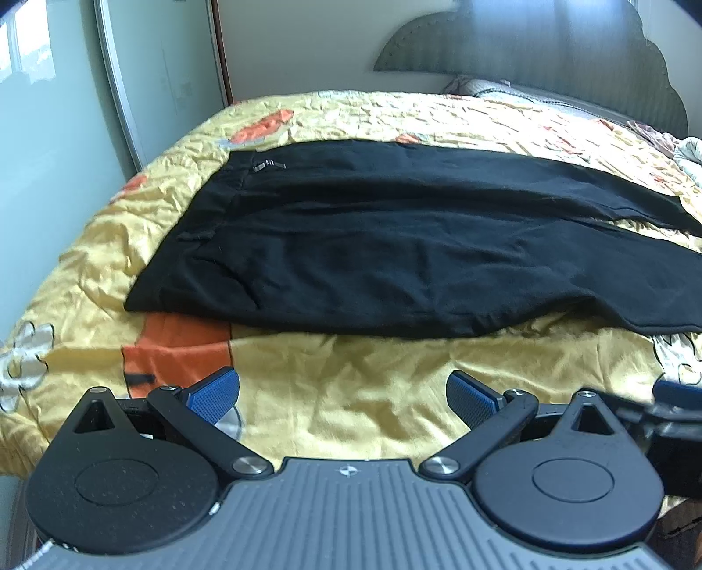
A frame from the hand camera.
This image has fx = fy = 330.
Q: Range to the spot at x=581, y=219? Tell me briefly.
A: Somewhere near 11.6 inches.
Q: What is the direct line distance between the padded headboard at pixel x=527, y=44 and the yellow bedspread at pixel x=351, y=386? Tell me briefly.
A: Approximately 67.7 inches.
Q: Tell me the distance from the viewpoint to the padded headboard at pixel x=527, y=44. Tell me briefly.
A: Roughly 40.2 inches.
